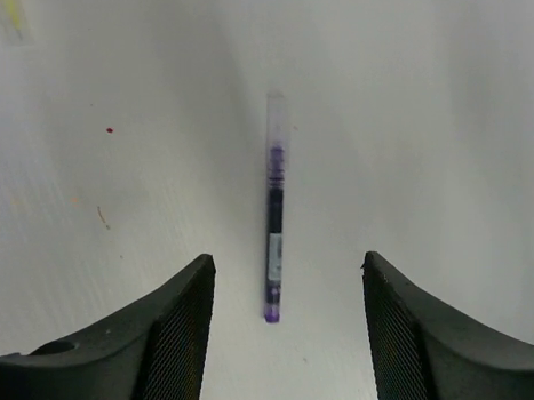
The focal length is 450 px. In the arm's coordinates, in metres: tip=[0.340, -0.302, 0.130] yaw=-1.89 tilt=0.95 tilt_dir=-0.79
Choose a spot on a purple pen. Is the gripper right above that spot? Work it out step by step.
Purple pen: at (276, 101)
Spot straight below the gripper: (172, 227)
Error right in the picture ≈ 0.066 m
Error up in the picture ≈ 0.075 m
Picture right, in the arm's axes = (cos(yaw), sin(yaw)) = (cos(-1.89), sin(-1.89)) = (-0.314, -0.949)
Picture up, in the arm's axes = (-sin(yaw), cos(yaw)) = (0.949, -0.314)
Move = error right × picture right + error up × picture up = 0.066 × (-0.314, -0.949) + 0.075 × (0.949, -0.314) = (0.050, -0.086) m
Goal = tip + move = (0.340, -0.302) + (0.050, -0.086) = (0.390, -0.388) m
Distance to move = √(0.050² + (-0.086)²) = 0.099 m
Lined up (within 0.02 m)? 0.099 ≥ 0.02, so no
